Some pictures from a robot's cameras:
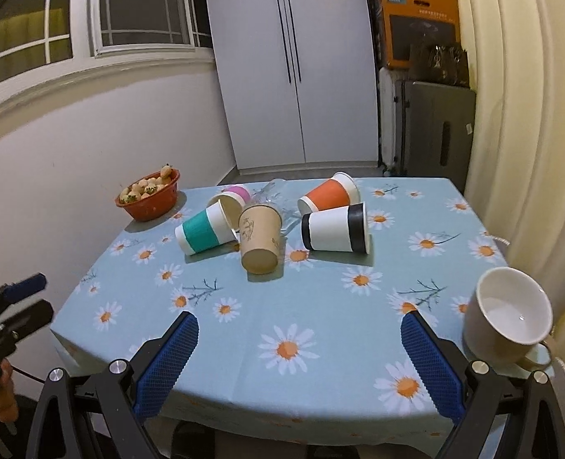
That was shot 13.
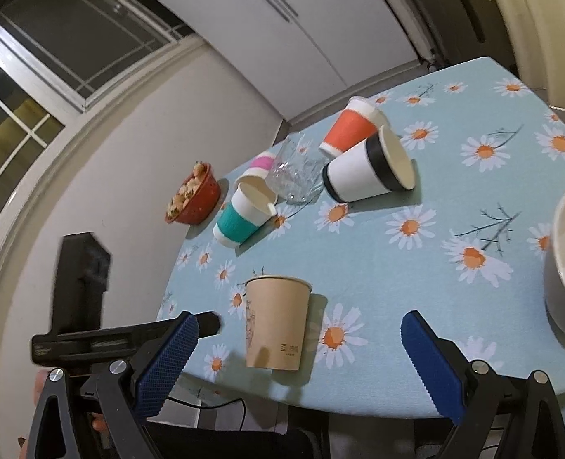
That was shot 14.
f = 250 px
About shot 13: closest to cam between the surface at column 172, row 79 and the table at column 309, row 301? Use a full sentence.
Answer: Between the surface at column 172, row 79 and the table at column 309, row 301, the one closer to the camera is the table at column 309, row 301.
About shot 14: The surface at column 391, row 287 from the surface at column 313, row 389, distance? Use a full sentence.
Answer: The distance separating the surface at column 391, row 287 and the surface at column 313, row 389 is roughly 12.3 centimeters.
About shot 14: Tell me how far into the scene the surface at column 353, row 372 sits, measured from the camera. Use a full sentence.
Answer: The depth of the surface at column 353, row 372 is 19.1 centimeters.
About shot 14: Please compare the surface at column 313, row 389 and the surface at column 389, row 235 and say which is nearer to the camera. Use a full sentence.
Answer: Between the surface at column 313, row 389 and the surface at column 389, row 235, the lens is nearest to the surface at column 313, row 389.
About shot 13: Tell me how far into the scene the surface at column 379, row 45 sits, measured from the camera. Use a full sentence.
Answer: The z-distance from the camera to the surface at column 379, row 45 is 115.2 centimeters.
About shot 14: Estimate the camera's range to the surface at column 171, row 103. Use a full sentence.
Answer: The depth of the surface at column 171, row 103 is 102.3 centimeters.
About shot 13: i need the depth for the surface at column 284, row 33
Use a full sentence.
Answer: The surface at column 284, row 33 has a depth from the camera of 123.0 centimeters.
